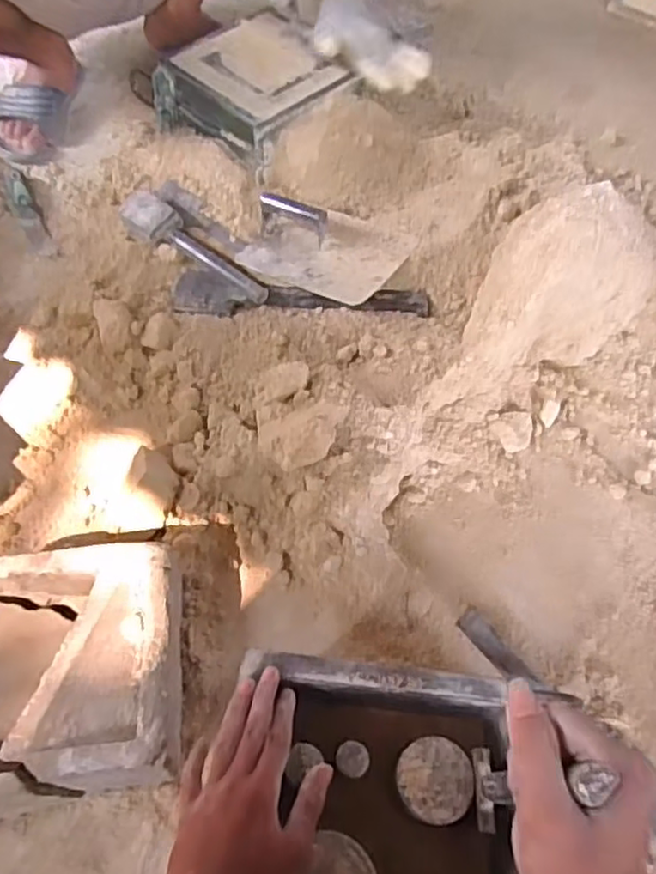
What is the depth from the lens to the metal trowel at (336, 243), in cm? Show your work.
Opposite edges: (259, 199), (415, 240)
Real size across the view ≈ 21.6 cm
Size in the image = √((415 − 259)² + (240 − 199)²) = 161 px
Focal length ≈ 670 px
Depth = focal length × real size / size in the image = 670 × 21.6 / 161 = 89.9 cm
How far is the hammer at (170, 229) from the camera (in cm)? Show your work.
Opposite edges: (126, 199), (260, 305)
Real size across the view ≈ 23.7 cm
Size in the image = √((260 − 126)² + (305 − 199)²) = 171 px
Depth = focal length × real size / size in the image = 670 × 23.7 / 171 = 92.9 cm
